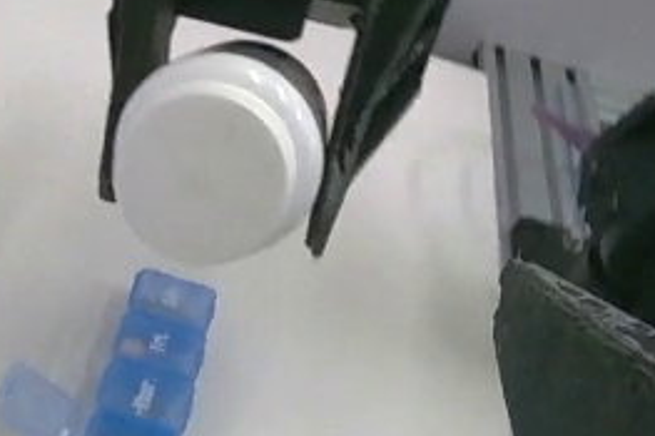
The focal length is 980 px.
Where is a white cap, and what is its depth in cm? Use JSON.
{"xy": [217, 135], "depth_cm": 21.0}
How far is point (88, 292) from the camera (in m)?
0.48
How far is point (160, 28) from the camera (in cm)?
26.4
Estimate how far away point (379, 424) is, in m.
0.46
